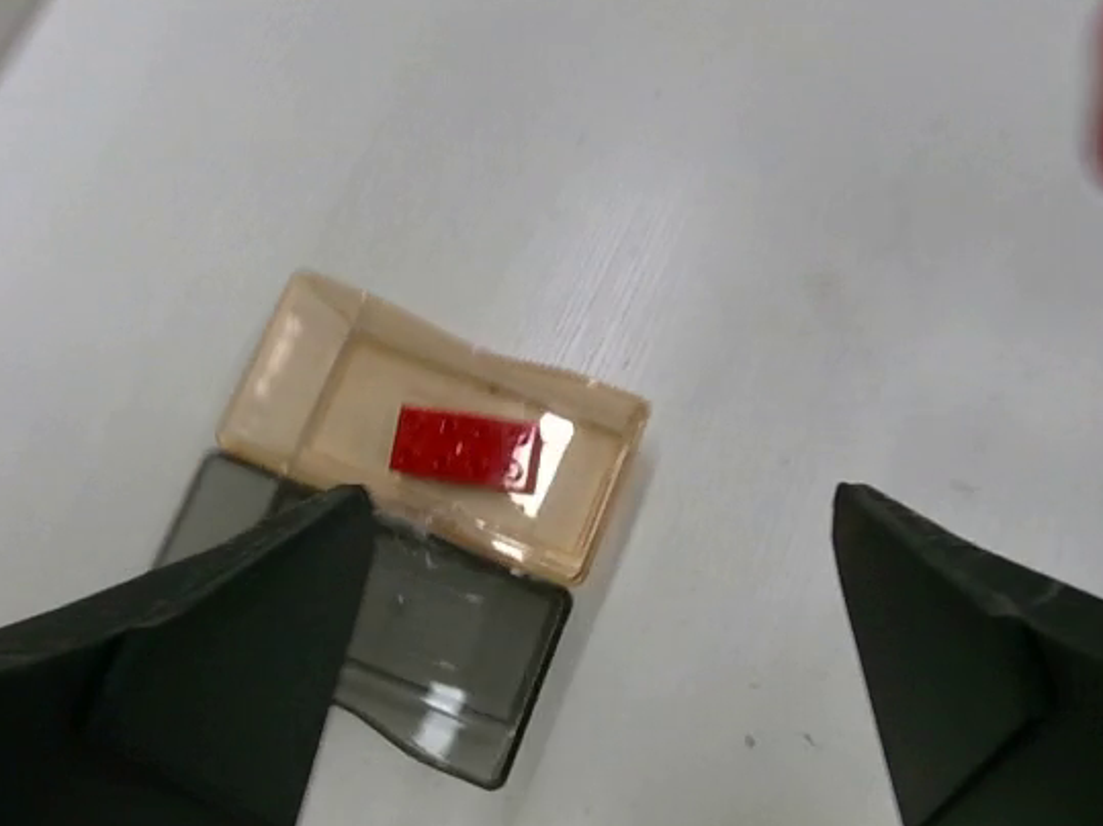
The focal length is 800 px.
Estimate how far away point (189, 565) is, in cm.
10.4
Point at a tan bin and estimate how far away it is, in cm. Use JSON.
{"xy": [305, 373], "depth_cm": 36.1}
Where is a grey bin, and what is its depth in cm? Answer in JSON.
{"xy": [443, 659], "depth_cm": 36.6}
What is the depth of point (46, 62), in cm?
41.7
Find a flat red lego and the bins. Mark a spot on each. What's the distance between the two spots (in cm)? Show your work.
Flat red lego: at (467, 448), depth ≈ 36.2 cm
Bins: at (483, 645), depth ≈ 36.8 cm
Offset across the image ≈ 9.1 cm
Depth offset = 36.8 − 36.2 = 0.6 cm
Distance = √(offset across the image² + depth offset²) = √(9.1² + 0.6²) = 9.1 cm
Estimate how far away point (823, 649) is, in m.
0.371
